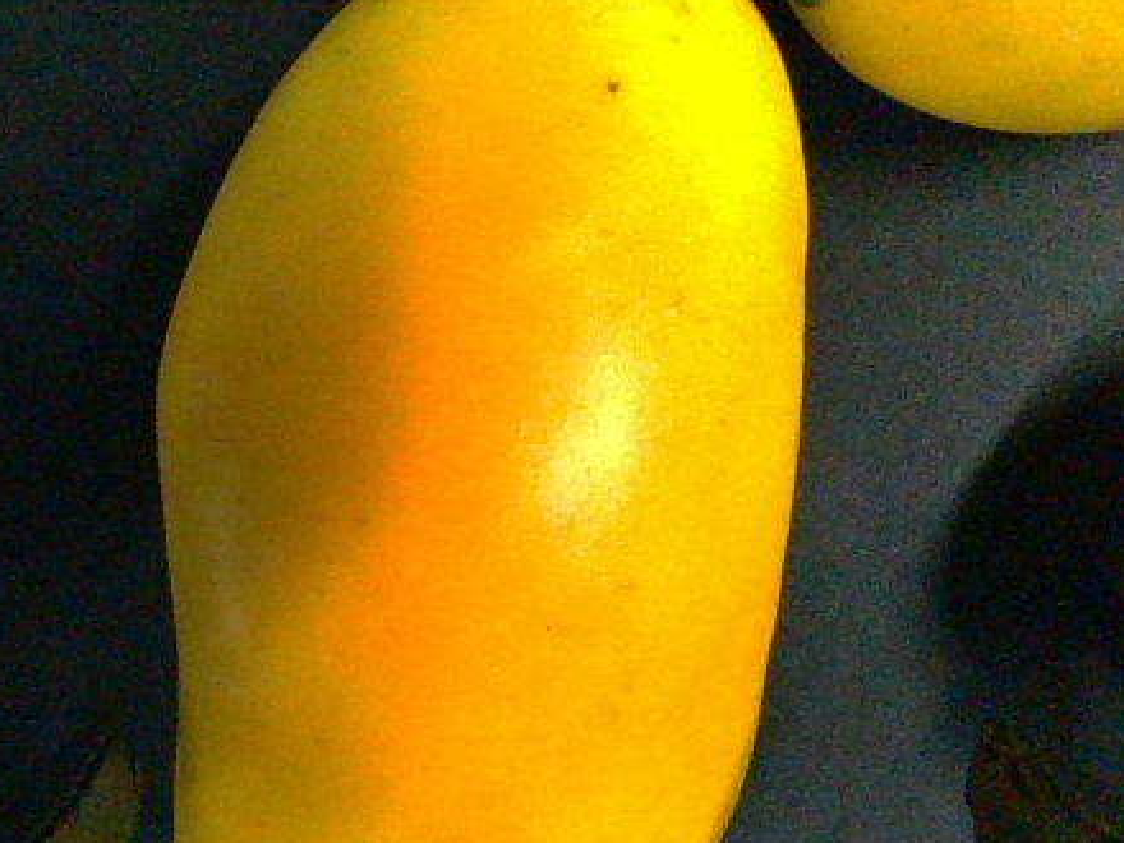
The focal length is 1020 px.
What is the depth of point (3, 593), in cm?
14.4
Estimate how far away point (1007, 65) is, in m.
0.082
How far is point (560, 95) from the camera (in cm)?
7.5
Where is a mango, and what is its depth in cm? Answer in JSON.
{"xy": [489, 509], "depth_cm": 7.6}
